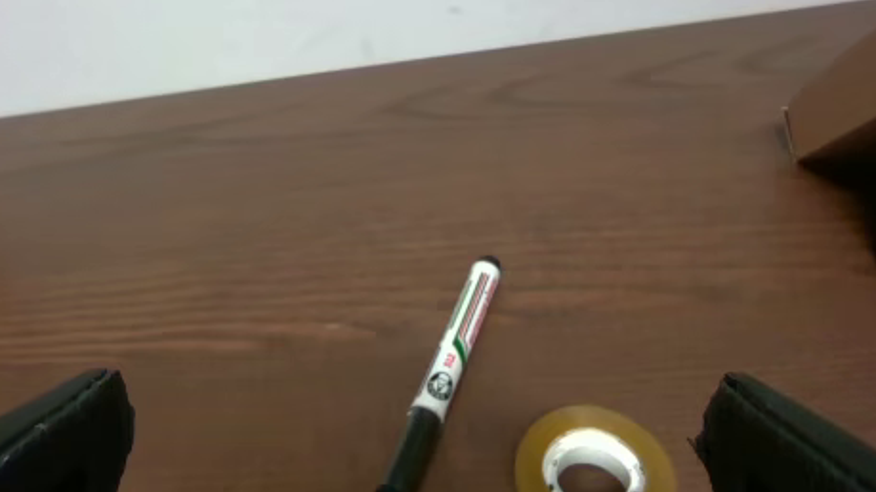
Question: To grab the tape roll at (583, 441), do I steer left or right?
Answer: right

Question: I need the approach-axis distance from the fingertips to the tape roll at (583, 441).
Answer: 9.6cm

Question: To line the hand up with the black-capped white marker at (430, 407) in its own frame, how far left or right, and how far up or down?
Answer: 0.9cm right and 12.5cm down

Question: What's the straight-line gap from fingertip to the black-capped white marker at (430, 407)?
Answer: 17.5cm

